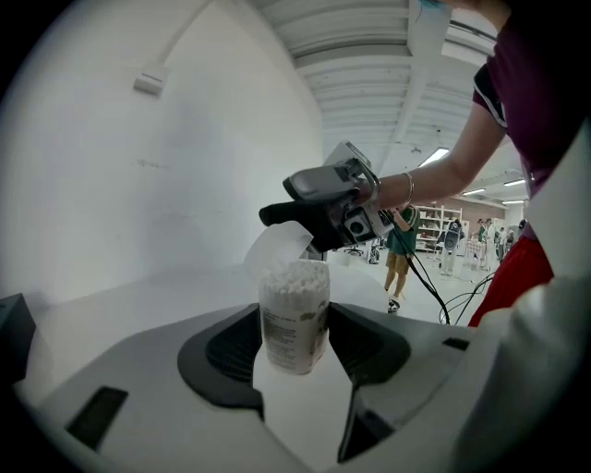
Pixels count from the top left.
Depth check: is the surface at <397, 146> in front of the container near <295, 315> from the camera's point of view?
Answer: No.
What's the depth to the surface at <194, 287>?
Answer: 29.1 centimetres.
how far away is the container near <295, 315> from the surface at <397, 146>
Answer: 367.9 centimetres.
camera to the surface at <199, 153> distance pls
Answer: 38.1 centimetres.
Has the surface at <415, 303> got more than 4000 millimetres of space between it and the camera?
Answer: No.
